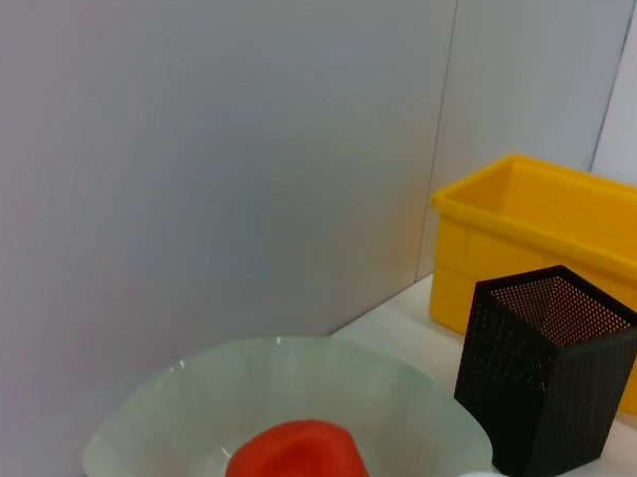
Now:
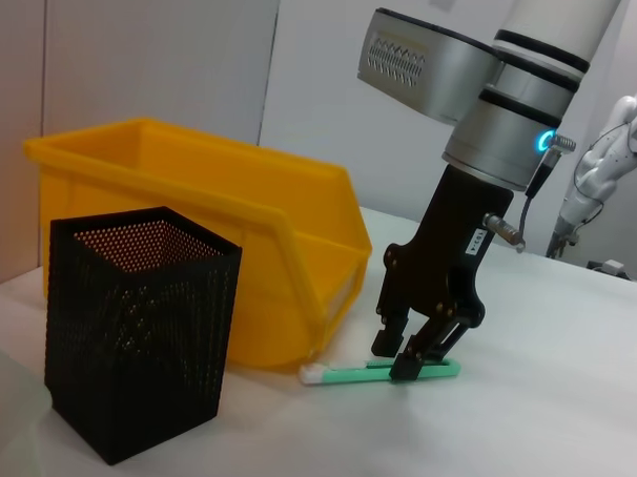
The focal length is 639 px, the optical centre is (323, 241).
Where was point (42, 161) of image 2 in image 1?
[446, 211]
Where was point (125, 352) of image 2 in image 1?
[543, 406]
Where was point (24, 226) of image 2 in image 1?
[411, 251]
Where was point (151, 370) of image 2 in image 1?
[559, 420]
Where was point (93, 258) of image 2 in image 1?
[520, 325]
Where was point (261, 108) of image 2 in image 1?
[603, 113]
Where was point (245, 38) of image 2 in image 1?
[599, 49]
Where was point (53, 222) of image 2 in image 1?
[477, 283]
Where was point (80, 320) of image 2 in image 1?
[499, 369]
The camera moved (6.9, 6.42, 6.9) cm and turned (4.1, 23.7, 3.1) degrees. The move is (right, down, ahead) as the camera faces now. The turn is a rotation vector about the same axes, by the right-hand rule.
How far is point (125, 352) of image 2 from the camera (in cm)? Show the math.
Match in image 1: (543, 406)
Lens distortion: small
With the camera's turn undone = (543, 406) rotated by (-4.1, -23.7, -3.1) degrees = (281, 441)
Parallax in x = 281 - 125 = 156 px
Pixels from centre = 281 - 323 = -42 px
Depth = (focal length * move right - pixels from centre * move ahead) / parallax = (639 * 6.9 - (-42) * 6.9) / 156 = (4409.1 - (-289.8)) / 156 = 4698.9 / 156 = 30.1 cm
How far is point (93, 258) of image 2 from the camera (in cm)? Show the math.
Match in image 1: (520, 325)
Lens distortion: small
With the camera's turn undone = (520, 325) rotated by (-4.1, -23.7, -3.1) degrees = (255, 365)
Parallax in x = 255 - 93 = 162 px
Pixels from centre = 255 - 323 = -68 px
Depth = (focal length * move right - pixels from centre * move ahead) / parallax = (639 * 6.9 - (-68) * 6.9) / 162 = (4409.1 - (-469.2)) / 162 = 4878.3 / 162 = 30.1 cm
